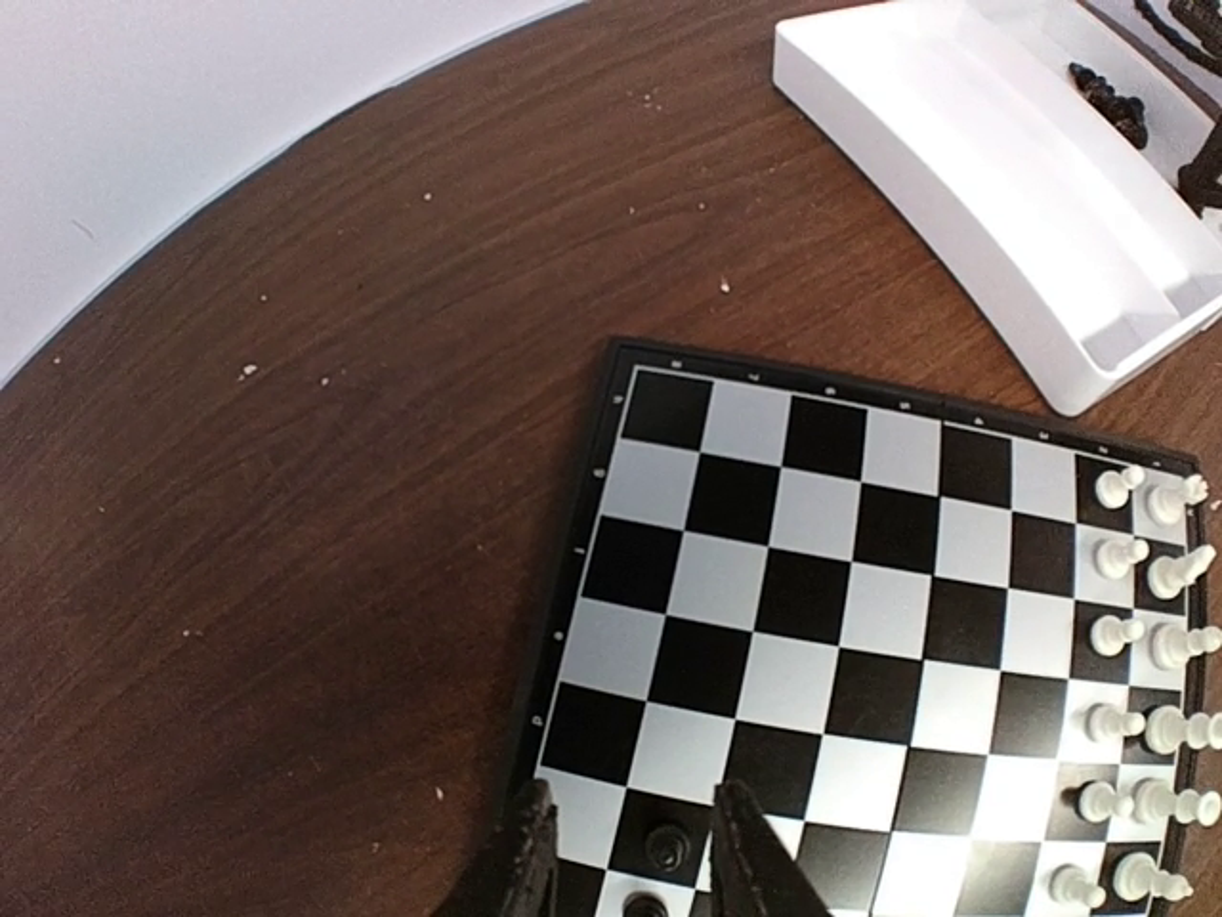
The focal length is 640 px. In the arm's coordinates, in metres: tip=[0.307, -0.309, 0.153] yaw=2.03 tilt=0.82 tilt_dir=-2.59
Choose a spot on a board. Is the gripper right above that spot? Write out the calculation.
Board: pixel (829, 600)
Going straight down, the gripper lands at: (669, 767)
Offset right in the picture ≈ 0.058 m
Offset up in the picture ≈ 0.057 m
Picture right, in the arm's axes = (cos(yaw), sin(yaw)) = (cos(2.03), sin(2.03)) = (-0.443, 0.896)
Picture up, in the arm's axes = (-sin(yaw), cos(yaw)) = (-0.896, -0.443)
Move = offset right * picture right + offset up * picture up = 0.058 * (-0.443, 0.896) + 0.057 * (-0.896, -0.443) = (-0.077, 0.027) m
Goal = tip + move = (0.307, -0.309) + (-0.077, 0.027) = (0.230, -0.282) m
Distance to move = sqrt((-0.077)^2 + 0.027^2) = 0.082 m
Lined up (within 0.02 m)? 0.082 >= 0.02, so no
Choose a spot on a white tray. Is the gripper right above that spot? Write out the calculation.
White tray: pixel (1075, 247)
Going straight down, the gripper lands at: (669, 767)
Offset right in the picture ≈ 0.229 m
Offset up in the picture ≈ 0.236 m
Picture right, in the arm's axes = (cos(yaw), sin(yaw)) = (cos(2.03), sin(2.03)) = (-0.443, 0.896)
Picture up, in the arm's axes = (-sin(yaw), cos(yaw)) = (-0.896, -0.443)
Move = offset right * picture right + offset up * picture up = 0.229 * (-0.443, 0.896) + 0.236 * (-0.896, -0.443) = (-0.313, 0.101) m
Goal = tip + move = (0.307, -0.309) + (-0.313, 0.101) = (-0.006, -0.208) m
Distance to move = sqrt((-0.313)^2 + 0.101^2) = 0.329 m
Lined up (within 0.02 m)? 0.329 >= 0.02, so no
